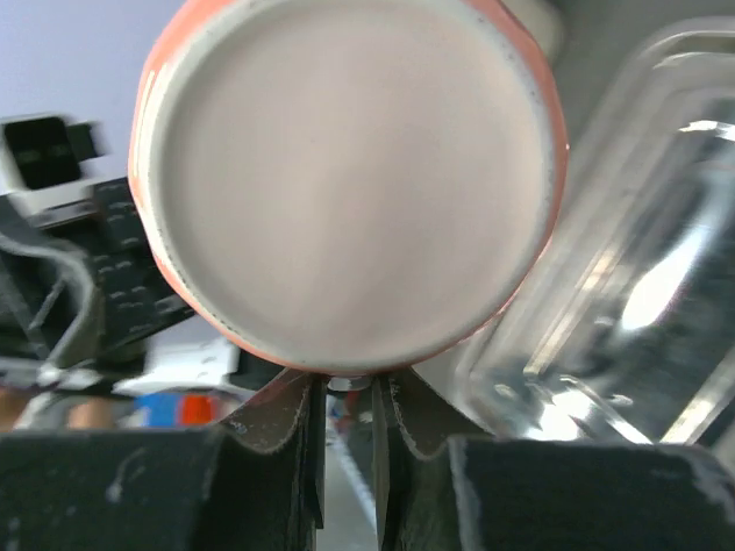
### In this picture, how far from the camera is the point at <176, 265>, in cm? Leave out the unit.
8.2

### Please determine how far apart the point at <554, 64> and the point at <302, 498> are. Measure in cm. Leave out the unit.
45.1

### Tell me if the point at <554, 64> is beyond 22 cm from the camera. True or false?
True

### Depth check: which is nearer the camera, the point at <302, 498> or the point at <13, 85>?
point at <302, 498>

### The point at <436, 313> vs the point at <77, 112>, which is nearer the lens?
point at <436, 313>

### Compute the depth of the point at <237, 172> in camera coordinates. Measure in cm. Leave out the unit.
7.6

